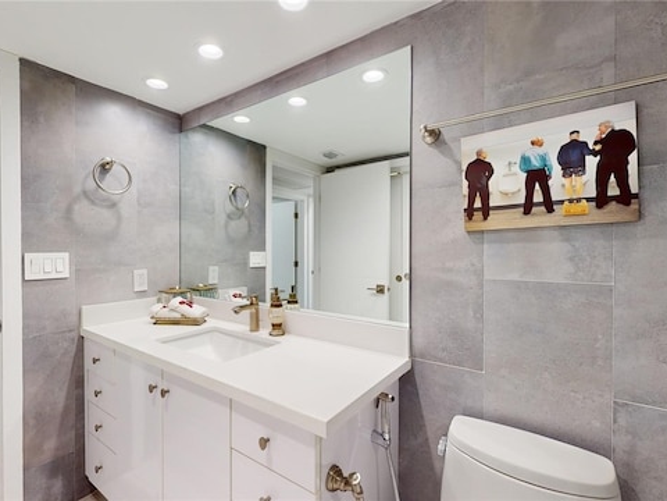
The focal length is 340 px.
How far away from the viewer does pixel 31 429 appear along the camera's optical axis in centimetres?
153

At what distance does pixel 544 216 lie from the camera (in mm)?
1124

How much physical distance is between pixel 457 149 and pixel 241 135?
1288 mm

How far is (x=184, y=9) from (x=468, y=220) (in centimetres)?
130

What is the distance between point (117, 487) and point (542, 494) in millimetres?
1711

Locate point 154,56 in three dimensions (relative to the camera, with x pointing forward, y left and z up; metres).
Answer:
(1.52, 0.84, 0.90)

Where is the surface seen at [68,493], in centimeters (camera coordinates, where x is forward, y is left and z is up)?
(165, 138, -126)

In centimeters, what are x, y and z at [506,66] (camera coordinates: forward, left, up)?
(120, -56, 61)

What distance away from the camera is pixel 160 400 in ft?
4.32

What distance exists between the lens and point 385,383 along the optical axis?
115cm

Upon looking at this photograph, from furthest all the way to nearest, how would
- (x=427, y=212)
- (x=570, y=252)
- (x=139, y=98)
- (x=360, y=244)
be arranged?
1. (x=139, y=98)
2. (x=360, y=244)
3. (x=427, y=212)
4. (x=570, y=252)

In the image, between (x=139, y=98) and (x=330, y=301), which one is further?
(x=139, y=98)

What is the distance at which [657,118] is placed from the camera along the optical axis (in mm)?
1005

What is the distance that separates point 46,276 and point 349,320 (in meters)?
1.49

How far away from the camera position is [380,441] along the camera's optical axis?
1157 mm

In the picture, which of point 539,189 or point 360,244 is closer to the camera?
point 539,189

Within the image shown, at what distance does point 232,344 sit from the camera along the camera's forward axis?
1735mm

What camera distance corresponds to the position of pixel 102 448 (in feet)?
5.22

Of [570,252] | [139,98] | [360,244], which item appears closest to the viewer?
[570,252]

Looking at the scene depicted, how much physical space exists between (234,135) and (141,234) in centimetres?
82

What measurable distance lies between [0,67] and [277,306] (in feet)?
5.46

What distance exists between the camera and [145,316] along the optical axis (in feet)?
6.47

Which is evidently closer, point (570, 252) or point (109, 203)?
point (570, 252)
